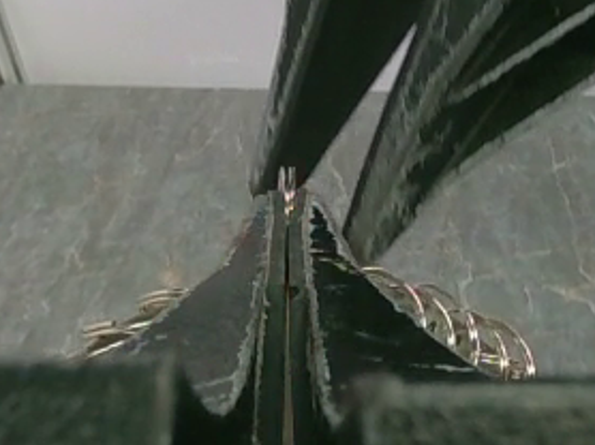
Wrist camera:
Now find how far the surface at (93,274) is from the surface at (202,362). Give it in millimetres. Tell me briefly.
Somewhere around 533 millimeters.
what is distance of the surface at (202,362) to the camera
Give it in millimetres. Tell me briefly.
Estimated at 81 millimeters.
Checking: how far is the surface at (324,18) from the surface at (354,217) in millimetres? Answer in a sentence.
It's about 42 millimeters.
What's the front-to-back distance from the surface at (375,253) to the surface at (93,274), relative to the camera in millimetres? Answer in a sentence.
The surface at (93,274) is 419 millimeters farther back.
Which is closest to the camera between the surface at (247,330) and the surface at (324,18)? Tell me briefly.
Going with the surface at (247,330).
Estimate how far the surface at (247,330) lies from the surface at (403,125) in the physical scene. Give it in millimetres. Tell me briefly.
approx 84 millimeters
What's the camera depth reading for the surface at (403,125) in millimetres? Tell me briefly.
Approximately 165 millimeters.
